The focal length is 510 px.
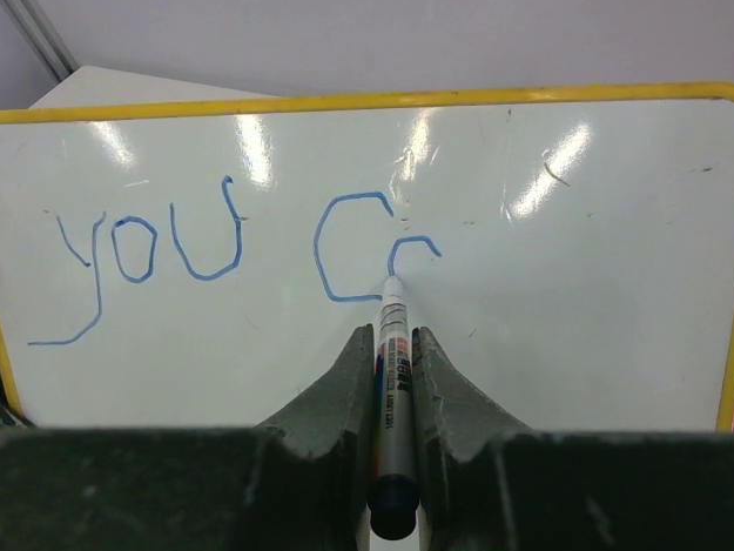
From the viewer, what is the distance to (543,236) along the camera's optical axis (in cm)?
20.4

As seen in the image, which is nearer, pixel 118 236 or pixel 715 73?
pixel 118 236

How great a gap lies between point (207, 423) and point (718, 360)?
0.239 meters

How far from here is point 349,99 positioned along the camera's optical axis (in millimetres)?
206

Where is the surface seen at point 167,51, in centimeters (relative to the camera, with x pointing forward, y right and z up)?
(67.8, -25.9, 29.2)

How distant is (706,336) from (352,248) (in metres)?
0.153

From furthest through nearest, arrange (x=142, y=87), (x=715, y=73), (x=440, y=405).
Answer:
1. (x=142, y=87)
2. (x=715, y=73)
3. (x=440, y=405)

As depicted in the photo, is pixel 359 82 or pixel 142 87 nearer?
pixel 359 82

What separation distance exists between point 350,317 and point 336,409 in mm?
142

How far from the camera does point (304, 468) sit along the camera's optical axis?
0.045 meters

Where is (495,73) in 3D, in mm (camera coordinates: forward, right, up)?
(518, 133, 209)

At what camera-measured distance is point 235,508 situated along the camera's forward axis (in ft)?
0.118

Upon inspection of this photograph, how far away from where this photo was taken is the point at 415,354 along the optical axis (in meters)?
0.123

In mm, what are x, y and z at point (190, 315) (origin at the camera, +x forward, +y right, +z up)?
(245, -83, -19)

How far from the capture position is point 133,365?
25.9 cm

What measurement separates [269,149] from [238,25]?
18.22 inches

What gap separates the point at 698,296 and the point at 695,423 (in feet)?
0.189

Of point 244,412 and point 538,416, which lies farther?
point 244,412

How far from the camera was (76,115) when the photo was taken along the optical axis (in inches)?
9.05

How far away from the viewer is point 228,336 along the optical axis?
9.63 inches

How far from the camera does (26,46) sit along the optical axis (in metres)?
0.739

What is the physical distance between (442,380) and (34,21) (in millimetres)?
854

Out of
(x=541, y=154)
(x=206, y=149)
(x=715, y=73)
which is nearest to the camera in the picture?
(x=541, y=154)
